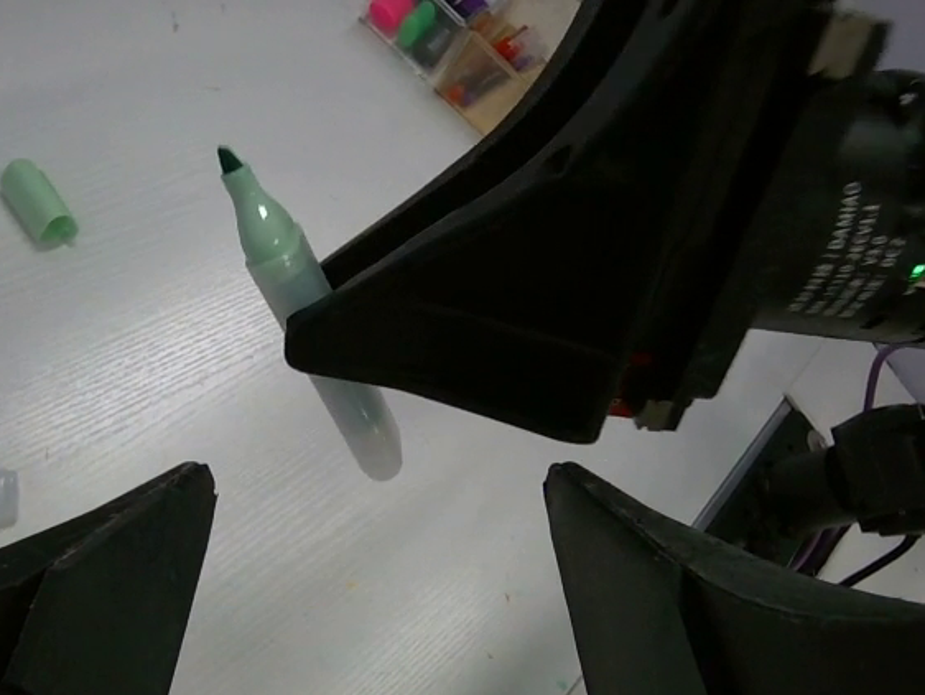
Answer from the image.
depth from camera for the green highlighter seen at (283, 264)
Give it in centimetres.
Roughly 15 centimetres.
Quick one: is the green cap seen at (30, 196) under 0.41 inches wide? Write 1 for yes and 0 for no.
0
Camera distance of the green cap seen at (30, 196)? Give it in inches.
Roughly 13 inches.
